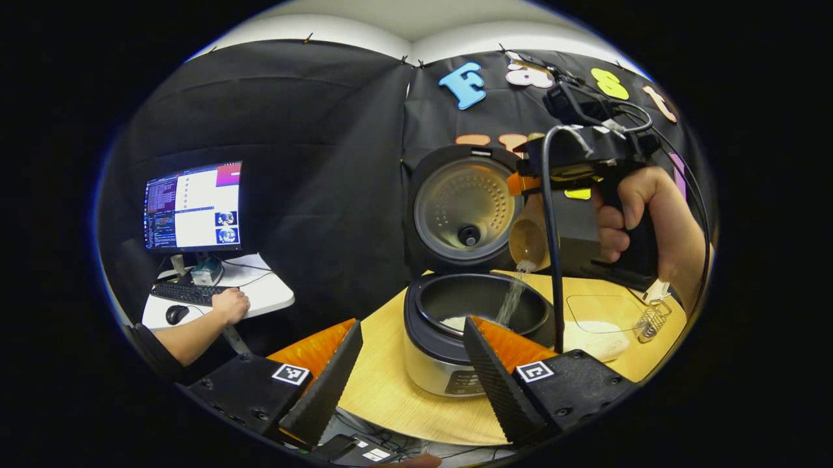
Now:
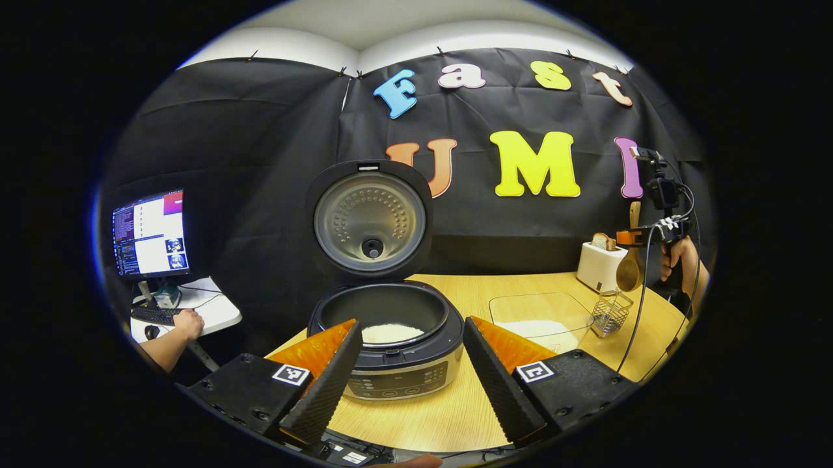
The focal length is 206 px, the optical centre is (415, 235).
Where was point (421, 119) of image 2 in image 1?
[490, 113]
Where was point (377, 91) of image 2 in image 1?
[443, 81]
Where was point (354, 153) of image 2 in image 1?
[422, 140]
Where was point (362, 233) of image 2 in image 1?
[460, 219]
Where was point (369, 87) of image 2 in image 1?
[433, 77]
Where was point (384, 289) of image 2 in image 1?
[477, 280]
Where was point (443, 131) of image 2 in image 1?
[514, 126]
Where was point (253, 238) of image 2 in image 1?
[311, 218]
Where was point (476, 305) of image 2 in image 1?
hidden
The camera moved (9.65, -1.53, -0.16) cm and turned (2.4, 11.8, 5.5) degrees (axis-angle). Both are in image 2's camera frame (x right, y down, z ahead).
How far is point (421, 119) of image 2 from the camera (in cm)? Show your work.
Same point in image 1: (490, 113)
Lens distortion: too large to triangulate
Estimated depth ≈ 79.1 cm
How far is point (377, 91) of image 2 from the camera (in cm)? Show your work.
Same point in image 1: (443, 81)
Lens distortion: too large to triangulate
Estimated depth ≈ 85.0 cm
